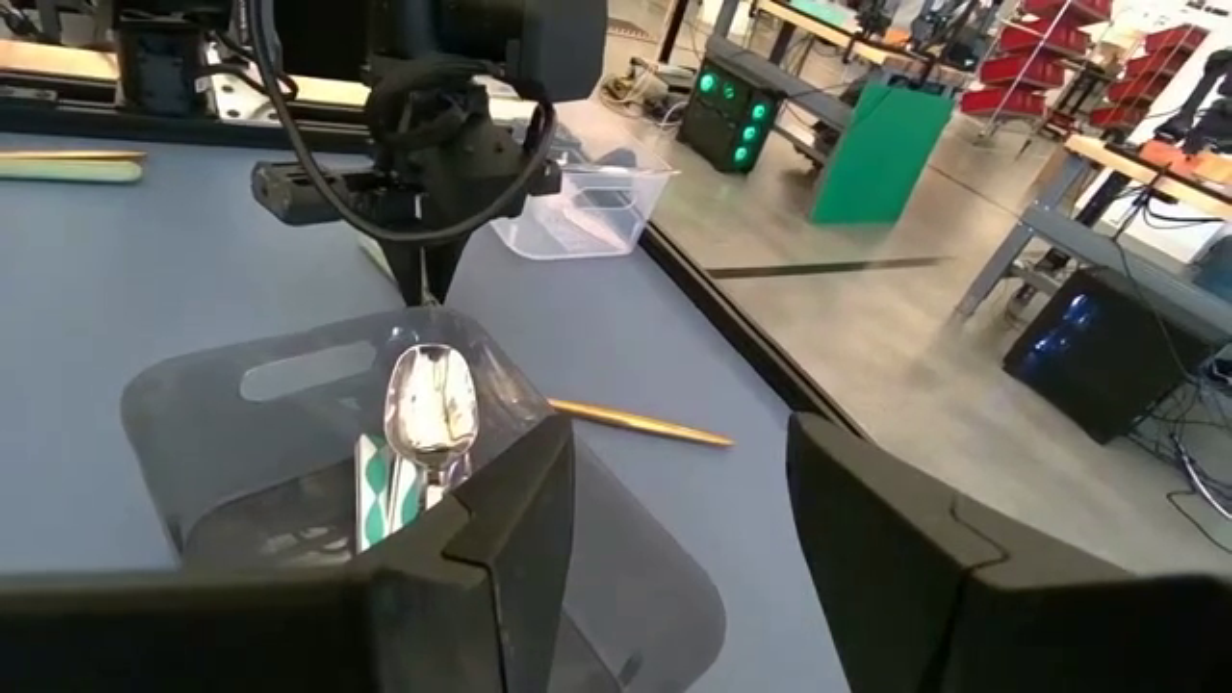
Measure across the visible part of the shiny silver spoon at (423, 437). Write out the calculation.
Real size ≈ 3.8 cm
Edge pixels: (388, 439), (476, 436)
Size in pixels = √((476 - 388)² + (439 - 436)²) = 88 px
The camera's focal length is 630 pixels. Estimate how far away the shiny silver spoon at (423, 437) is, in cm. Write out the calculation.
Depth = focal length × real size / size in pixels = 630 × 3.8 / 88 = 27.2 cm
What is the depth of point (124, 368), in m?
0.31
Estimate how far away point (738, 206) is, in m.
3.24
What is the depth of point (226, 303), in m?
0.37
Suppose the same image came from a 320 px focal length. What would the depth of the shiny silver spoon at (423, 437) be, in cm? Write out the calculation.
Depth = focal length × real size / size in pixels = 320 × 3.8 / 88 = 13.8 cm
